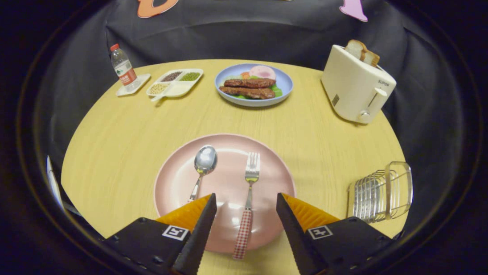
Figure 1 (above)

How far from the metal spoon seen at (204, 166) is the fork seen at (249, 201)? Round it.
approx 9 cm
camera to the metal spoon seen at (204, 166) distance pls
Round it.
21 cm.
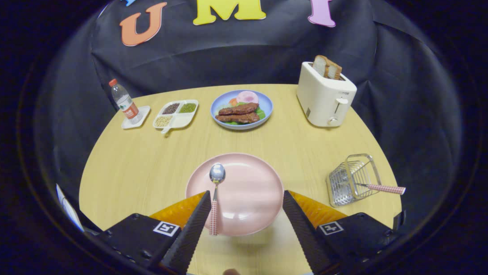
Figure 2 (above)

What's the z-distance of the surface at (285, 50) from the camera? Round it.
Around 54 cm.
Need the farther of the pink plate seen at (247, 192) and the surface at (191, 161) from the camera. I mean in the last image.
The surface at (191, 161) is more distant.
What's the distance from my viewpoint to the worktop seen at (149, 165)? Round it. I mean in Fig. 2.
The camera is 33 cm from the worktop seen at (149, 165).
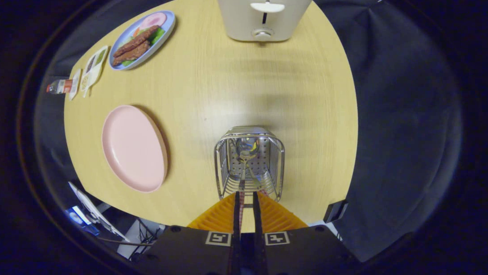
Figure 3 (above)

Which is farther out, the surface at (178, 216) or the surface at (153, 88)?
That's the surface at (178, 216).
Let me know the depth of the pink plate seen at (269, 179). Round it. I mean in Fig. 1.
21 cm, roughly.
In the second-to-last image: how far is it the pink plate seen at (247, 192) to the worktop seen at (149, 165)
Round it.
Looks like 28 cm.
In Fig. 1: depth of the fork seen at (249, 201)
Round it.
Close to 18 cm.
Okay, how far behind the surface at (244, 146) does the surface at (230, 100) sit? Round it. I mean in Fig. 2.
12 cm.
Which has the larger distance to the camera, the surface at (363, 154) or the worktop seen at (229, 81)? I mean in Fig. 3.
The surface at (363, 154).
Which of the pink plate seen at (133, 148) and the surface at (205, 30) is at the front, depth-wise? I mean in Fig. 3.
The surface at (205, 30) sits closer.
